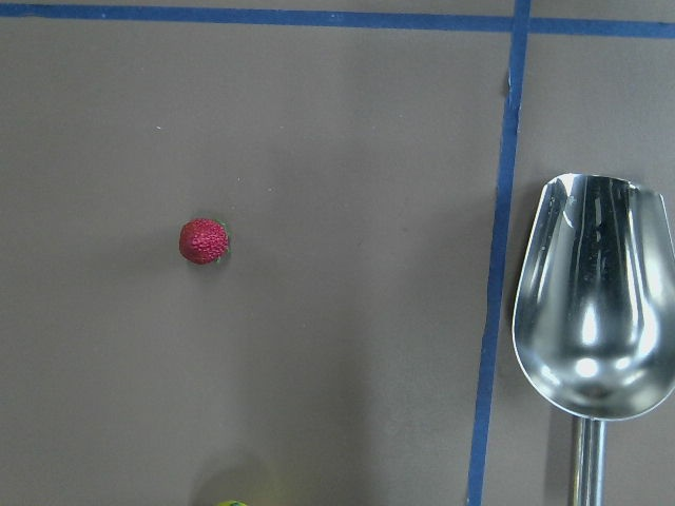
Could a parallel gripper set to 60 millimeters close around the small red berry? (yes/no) Yes.
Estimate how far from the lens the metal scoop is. Around 301 millimeters.
